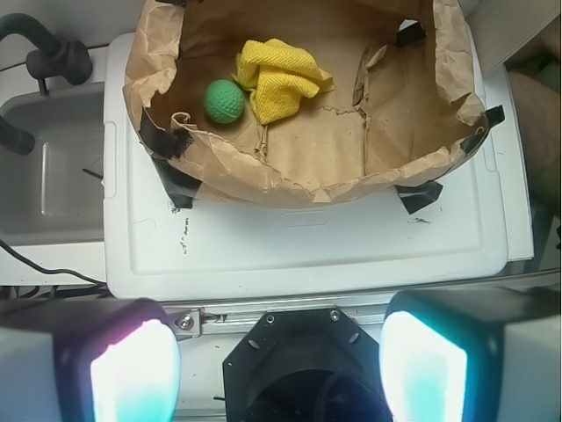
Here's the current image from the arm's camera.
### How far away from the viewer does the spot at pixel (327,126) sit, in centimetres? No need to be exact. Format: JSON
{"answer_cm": 29}

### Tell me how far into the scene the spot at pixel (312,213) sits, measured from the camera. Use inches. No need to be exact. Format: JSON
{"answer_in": 11}

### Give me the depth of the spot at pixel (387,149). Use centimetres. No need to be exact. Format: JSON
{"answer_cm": 28}

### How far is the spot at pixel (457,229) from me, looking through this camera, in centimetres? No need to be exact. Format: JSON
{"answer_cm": 27}

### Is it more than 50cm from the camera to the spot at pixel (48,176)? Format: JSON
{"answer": false}

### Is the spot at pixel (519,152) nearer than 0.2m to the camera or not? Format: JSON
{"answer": false}

